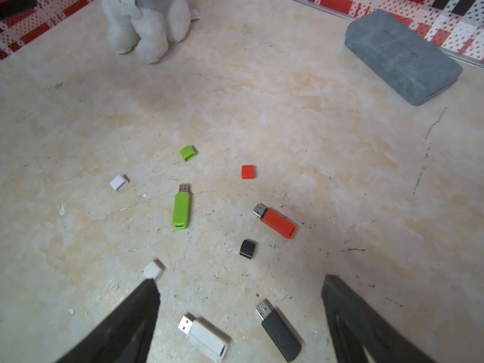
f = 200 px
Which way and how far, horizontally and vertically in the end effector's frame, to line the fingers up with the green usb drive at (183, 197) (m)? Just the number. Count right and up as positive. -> (-0.075, -0.052)
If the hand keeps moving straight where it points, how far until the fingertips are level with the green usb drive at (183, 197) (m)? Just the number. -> 0.166
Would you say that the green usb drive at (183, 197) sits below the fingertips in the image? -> no
